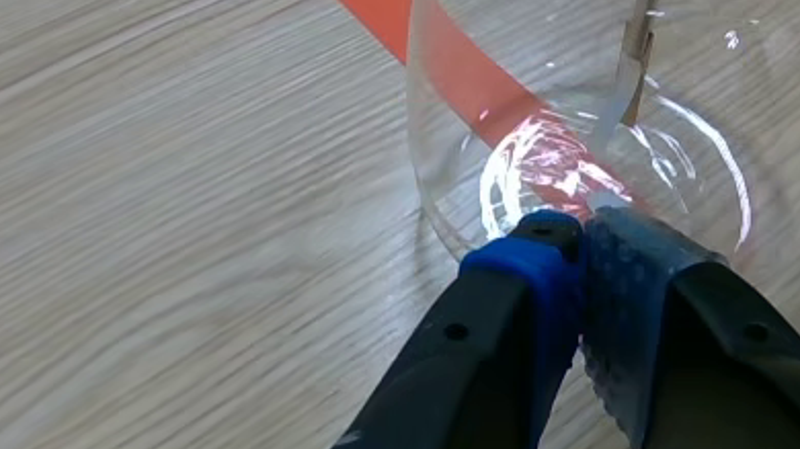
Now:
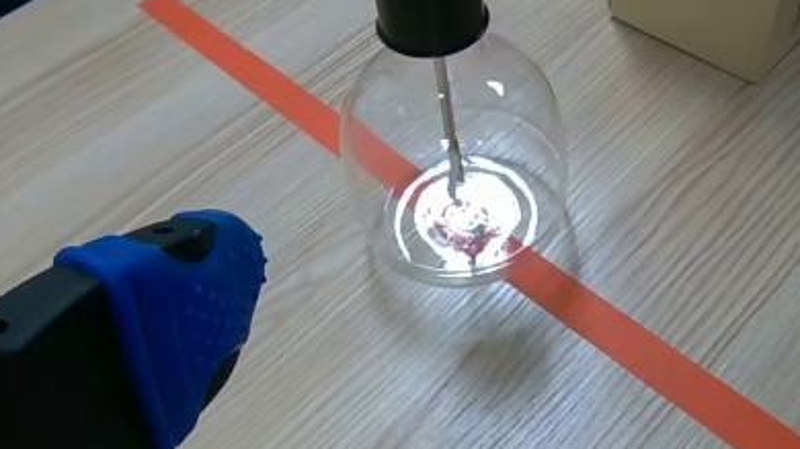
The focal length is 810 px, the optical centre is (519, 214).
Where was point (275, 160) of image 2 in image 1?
[277, 34]
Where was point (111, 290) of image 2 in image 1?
on the gripper
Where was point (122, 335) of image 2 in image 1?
on the gripper
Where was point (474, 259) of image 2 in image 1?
hidden
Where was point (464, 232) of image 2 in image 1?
hidden
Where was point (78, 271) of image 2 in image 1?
on the gripper
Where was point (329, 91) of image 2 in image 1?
out of view
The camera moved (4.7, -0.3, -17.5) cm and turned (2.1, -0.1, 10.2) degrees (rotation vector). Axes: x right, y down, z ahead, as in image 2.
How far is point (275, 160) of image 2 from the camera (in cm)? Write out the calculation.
Match in image 1: (277, 34)
Lens distortion: small
Without the rotation = (277, 34) rotated by (-2.1, 0.1, -10.2) degrees = (255, 110)
Parallax in y = 110 - 160 = -50 px
Pixels from centre = 110 - 214 = -104 px
Depth = (focal length · move down - pixels from centre · move ahead) / parallax = (810 · (-0.3) - (-104) · (-17.5)) / (-50) = (-243 - 1820) / (-50) = -2063 / (-50) = 41.3 cm
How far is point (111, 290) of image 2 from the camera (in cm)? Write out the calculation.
Match in image 1: it moves with the camera, so can't triangulate
Estimated depth ≈ 8.2 cm
